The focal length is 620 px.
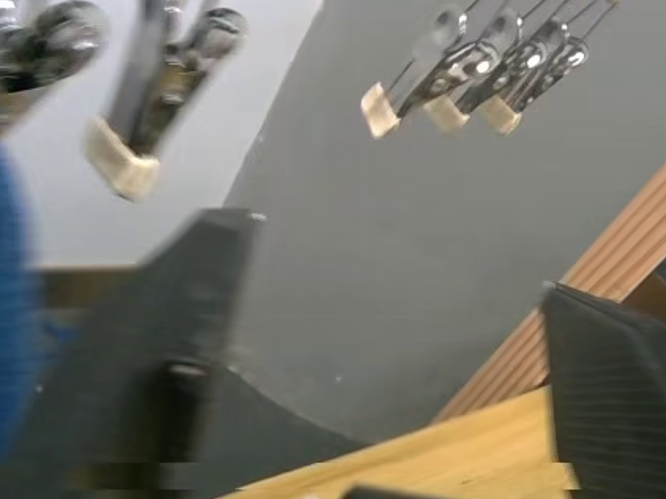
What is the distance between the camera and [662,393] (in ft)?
0.28

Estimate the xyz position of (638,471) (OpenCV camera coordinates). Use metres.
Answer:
(0.043, 0.031, 0.086)

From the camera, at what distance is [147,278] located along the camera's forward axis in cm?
9.3

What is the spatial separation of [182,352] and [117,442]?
0.043 ft

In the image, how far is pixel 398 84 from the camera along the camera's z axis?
217 millimetres

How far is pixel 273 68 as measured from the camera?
1053 mm

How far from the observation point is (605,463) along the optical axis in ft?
0.31

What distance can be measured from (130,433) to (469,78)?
0.18 meters

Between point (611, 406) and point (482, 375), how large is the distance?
78.2 cm

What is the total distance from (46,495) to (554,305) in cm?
8.8

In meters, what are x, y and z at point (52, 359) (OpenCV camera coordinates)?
(-0.036, 0.014, 0.082)

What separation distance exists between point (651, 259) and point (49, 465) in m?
0.53

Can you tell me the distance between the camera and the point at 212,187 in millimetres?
1122

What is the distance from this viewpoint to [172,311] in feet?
0.28

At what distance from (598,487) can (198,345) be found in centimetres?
6.4

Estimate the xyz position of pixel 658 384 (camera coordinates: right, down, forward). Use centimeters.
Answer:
(4.6, 1.9, 8.6)

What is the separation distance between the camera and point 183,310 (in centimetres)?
8.7

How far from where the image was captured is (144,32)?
0.16 metres
